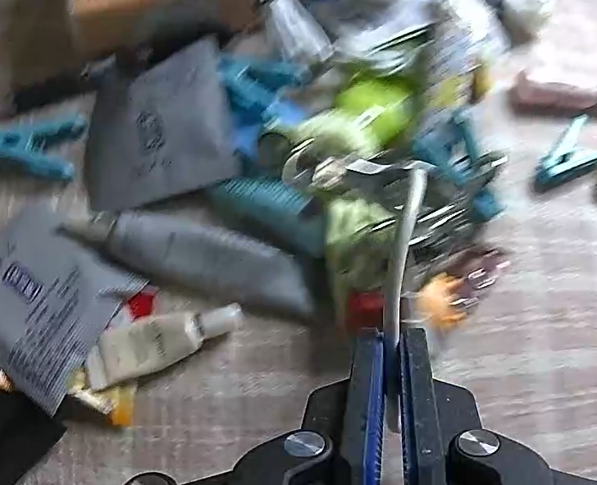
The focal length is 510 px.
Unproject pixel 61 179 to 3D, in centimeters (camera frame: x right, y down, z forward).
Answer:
(-11.4, -2.8, 22.1)

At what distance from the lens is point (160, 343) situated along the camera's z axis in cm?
19.2

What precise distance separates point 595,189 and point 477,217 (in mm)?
88

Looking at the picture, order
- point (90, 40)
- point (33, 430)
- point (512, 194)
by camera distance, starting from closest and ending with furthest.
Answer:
point (33, 430) < point (90, 40) < point (512, 194)

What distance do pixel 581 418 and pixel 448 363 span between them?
74 mm

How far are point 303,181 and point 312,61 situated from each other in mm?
64

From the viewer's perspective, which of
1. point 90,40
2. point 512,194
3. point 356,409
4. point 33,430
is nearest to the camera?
point 356,409

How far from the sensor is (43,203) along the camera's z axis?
216 mm

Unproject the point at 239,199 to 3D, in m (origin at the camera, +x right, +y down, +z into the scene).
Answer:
(-0.025, -0.018, 0.214)

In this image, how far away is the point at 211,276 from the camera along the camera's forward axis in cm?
20.5

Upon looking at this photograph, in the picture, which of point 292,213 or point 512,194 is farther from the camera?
point 512,194

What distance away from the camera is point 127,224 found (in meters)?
0.20

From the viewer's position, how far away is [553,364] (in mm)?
209

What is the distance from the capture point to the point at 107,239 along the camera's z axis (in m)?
0.20

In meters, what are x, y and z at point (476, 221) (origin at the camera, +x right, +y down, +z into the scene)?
(0.083, -0.010, 0.224)

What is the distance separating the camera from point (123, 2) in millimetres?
207

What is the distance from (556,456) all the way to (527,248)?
0.340 feet

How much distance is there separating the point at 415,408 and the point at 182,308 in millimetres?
135

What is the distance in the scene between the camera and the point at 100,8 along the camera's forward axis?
20.5 cm

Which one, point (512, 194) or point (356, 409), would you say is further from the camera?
point (512, 194)

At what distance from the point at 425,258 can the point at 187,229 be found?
99 mm

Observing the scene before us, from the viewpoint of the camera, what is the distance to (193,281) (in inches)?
8.05

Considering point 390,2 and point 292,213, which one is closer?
point 292,213
